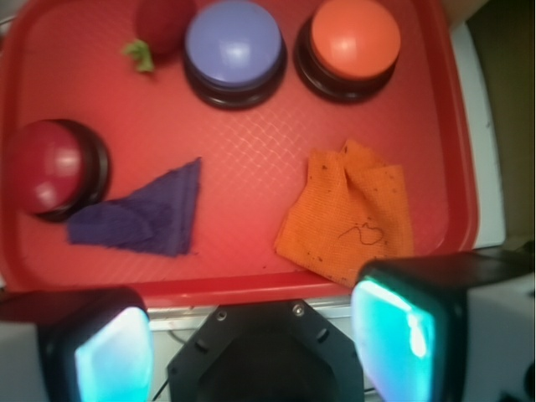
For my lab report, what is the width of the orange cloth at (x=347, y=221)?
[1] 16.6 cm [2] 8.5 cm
[2] 8.5 cm
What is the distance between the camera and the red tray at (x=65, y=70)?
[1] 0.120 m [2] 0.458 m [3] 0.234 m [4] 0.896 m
[3] 0.234 m
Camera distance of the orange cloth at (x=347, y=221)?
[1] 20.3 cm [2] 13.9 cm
[1] 20.3 cm
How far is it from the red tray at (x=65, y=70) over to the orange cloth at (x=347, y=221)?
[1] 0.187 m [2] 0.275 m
[2] 0.275 m
